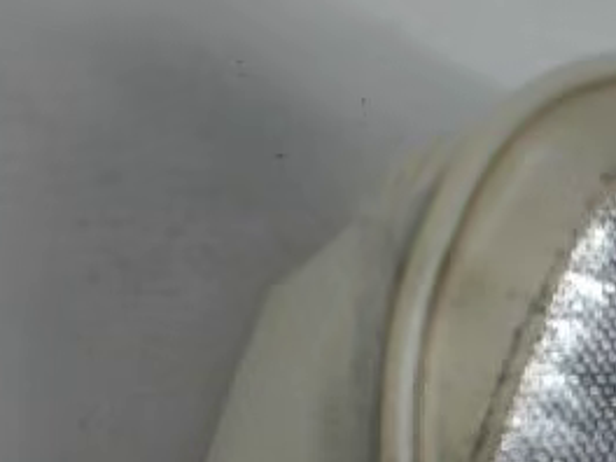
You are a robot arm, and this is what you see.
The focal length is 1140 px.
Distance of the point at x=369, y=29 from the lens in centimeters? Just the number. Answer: 29.0
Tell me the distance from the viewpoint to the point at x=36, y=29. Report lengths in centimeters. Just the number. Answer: 28.5
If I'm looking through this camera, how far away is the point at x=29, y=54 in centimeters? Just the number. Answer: 28.4
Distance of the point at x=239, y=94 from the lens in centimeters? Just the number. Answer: 28.5
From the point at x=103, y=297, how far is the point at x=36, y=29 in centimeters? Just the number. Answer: 6.7
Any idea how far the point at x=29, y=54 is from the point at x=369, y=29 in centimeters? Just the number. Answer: 8.3
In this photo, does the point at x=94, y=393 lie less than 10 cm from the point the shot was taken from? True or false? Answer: false
